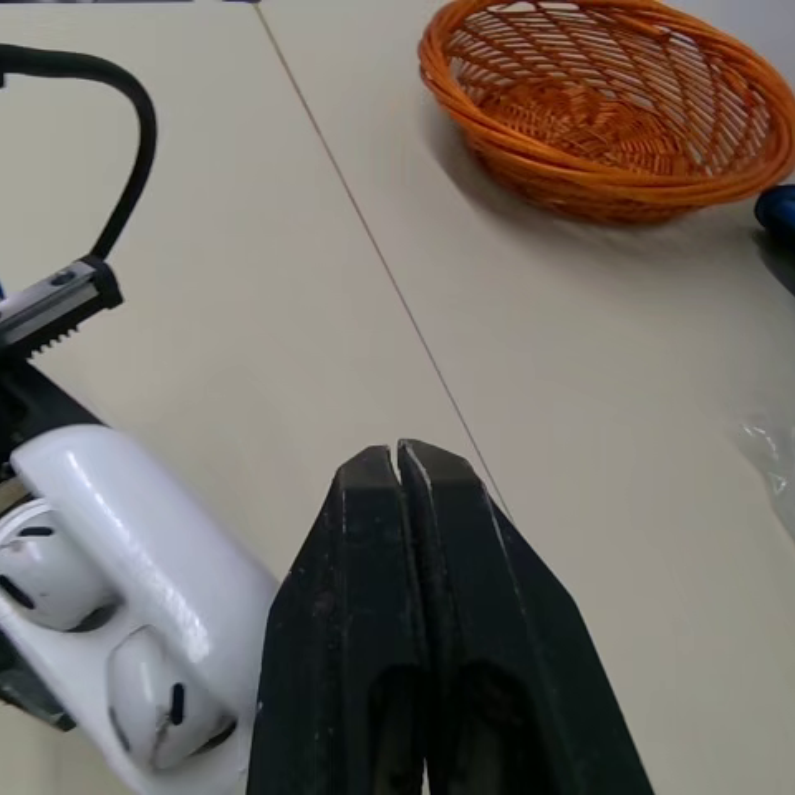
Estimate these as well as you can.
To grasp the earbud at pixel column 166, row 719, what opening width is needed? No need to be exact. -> 2 centimeters.
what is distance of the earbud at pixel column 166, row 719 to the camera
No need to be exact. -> 8 centimeters.
